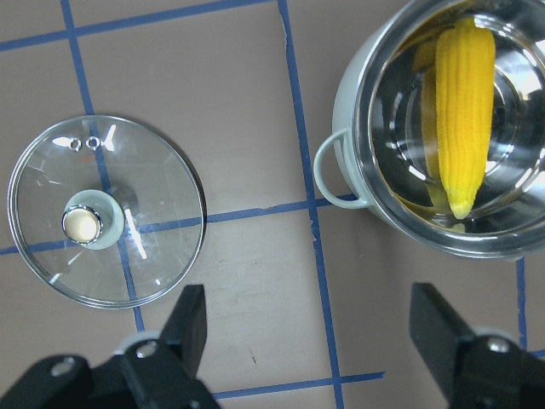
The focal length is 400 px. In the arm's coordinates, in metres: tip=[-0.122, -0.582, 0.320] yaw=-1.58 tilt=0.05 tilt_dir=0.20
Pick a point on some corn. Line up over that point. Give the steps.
Corn: pixel (464, 50)
Going straight down, the gripper lands at: (298, 193)
Gap right in the picture: about 0.148 m
Gap up in the picture: about 0.139 m
Picture right, in the arm's axes = (cos(yaw), sin(yaw)) = (cos(-1.58), sin(-1.58)) = (-0.009, -1.000)
Picture up, in the arm's axes = (-sin(yaw), cos(yaw)) = (1.000, -0.009)
Move = gap right * picture right + gap up * picture up = 0.148 * (-0.009, -1.000) + 0.139 * (1.000, -0.009) = (0.138, -0.149) m
Goal = tip + move = (-0.122, -0.582) + (0.138, -0.149) = (0.016, -0.731) m
Length of the move = sqrt(0.138^2 + (-0.149)^2) = 0.203 m
Lined up to begin with (within 0.02 m)? 0.203 >= 0.02, so no
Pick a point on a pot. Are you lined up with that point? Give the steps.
Pot: pixel (387, 112)
Going straight down, the gripper lands at: (298, 193)
Gap right in the picture: about 0.094 m
Gap up in the picture: about 0.090 m
Picture right, in the arm's axes = (cos(yaw), sin(yaw)) = (cos(-1.58), sin(-1.58)) = (-0.009, -1.000)
Picture up, in the arm's axes = (-sin(yaw), cos(yaw)) = (1.000, -0.009)
Move = gap right * picture right + gap up * picture up = 0.094 * (-0.009, -1.000) + 0.090 * (1.000, -0.009) = (0.089, -0.095) m
Goal = tip + move = (-0.122, -0.582) + (0.089, -0.095) = (-0.033, -0.677) m
Length of the move = sqrt(0.089^2 + (-0.095)^2) = 0.130 m
Lined up (within 0.02 m)? 0.130 >= 0.02, so no
